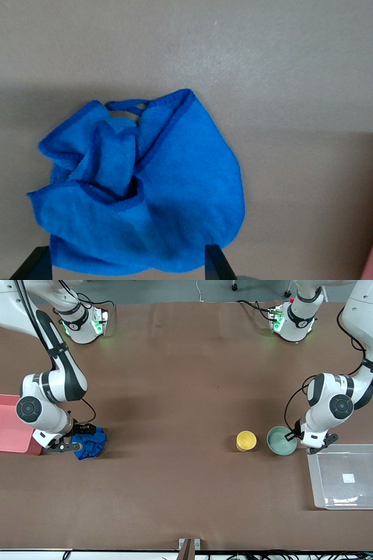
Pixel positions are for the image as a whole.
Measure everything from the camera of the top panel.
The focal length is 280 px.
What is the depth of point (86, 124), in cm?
18.8
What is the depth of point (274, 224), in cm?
23.0
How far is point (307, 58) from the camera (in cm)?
20.0
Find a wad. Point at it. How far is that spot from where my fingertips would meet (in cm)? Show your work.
Where the fingertips would meet: pixel (127, 252), depth: about 16.4 cm
Wad: pixel (141, 193), depth: about 17.1 cm
Forward = object depth - fingertip depth = 17.1 - 16.4 = 0.7 cm
Right of the fingertips: about 0.8 cm
Down from the fingertips: about -3.4 cm
Straight-line distance = sqrt(forward^2 + right^2 + down^2) = sqrt(0.7^2 + 0.8^2 + (-3.4)^2) = 3.6 cm
